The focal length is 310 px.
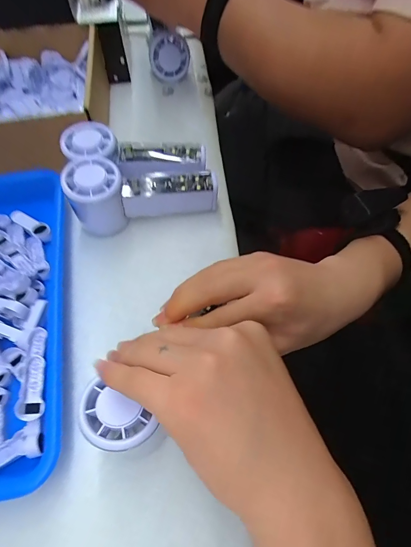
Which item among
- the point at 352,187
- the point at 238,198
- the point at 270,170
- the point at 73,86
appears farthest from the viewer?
the point at 238,198

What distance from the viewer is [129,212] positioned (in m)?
0.361

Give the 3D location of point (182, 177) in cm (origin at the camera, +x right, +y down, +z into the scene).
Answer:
(-2.3, -9.7, 35.6)

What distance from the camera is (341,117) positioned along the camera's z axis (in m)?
0.409

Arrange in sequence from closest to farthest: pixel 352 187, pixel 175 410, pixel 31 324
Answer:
pixel 175 410, pixel 31 324, pixel 352 187

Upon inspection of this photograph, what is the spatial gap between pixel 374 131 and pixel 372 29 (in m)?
0.115

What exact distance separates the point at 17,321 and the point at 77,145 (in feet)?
0.636

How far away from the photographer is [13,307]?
0.280m

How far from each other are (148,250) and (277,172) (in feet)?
1.044

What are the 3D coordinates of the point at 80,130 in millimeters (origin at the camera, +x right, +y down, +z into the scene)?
(-133, -148, 372)

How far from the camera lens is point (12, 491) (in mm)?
202

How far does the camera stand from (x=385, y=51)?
0.321 metres

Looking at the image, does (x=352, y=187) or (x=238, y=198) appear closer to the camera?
(x=352, y=187)

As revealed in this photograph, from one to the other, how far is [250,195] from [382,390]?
0.407 m

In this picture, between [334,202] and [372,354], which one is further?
[334,202]

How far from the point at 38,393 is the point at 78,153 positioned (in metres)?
0.246

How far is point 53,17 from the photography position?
470 mm

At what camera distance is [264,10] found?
370 mm

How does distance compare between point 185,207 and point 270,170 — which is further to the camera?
point 270,170

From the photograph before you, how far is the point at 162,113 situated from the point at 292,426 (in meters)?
0.497

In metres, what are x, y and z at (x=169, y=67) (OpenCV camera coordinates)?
(-0.051, -0.292, 0.519)

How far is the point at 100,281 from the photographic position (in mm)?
325

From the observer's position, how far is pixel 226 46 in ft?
1.333
